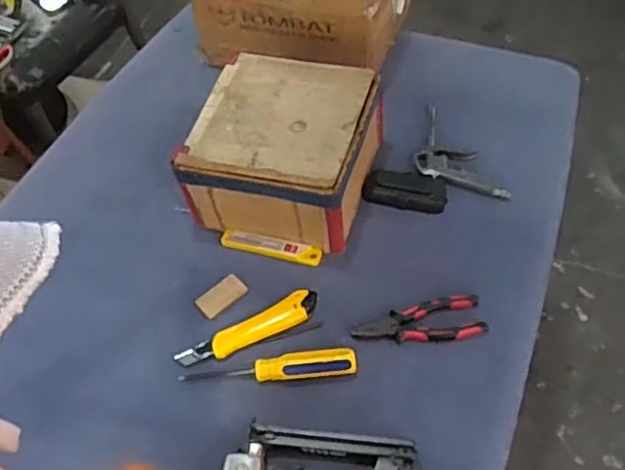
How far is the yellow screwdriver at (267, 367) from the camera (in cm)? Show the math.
Edge pixels: (178, 378), (356, 360)
True size across the line of sight ≈ 20.4 cm
Size in the image = √((356 − 178)² + (378 − 360)²) = 179 px
Focal length ≈ 640 px
Depth = focal length × true size ÷ size in the image = 640 × 20.4 ÷ 179 = 72.9 cm
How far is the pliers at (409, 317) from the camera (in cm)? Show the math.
Edge pixels: (350, 331), (477, 305)
True size across the line of sight ≈ 15.3 cm
Size in the image = √((477 − 350)² + (331 − 305)²) = 130 px
Depth = focal length × true size ÷ size in the image = 640 × 15.3 ÷ 130 = 75.3 cm
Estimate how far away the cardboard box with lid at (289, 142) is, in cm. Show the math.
Edge pixels: (173, 157), (361, 195)
True size across the line of sight ≈ 26.0 cm
Size in the image = √((361 − 173)² + (195 − 157)²) = 192 px
Depth = focal length × true size ÷ size in the image = 640 × 26.0 ÷ 192 = 86.7 cm
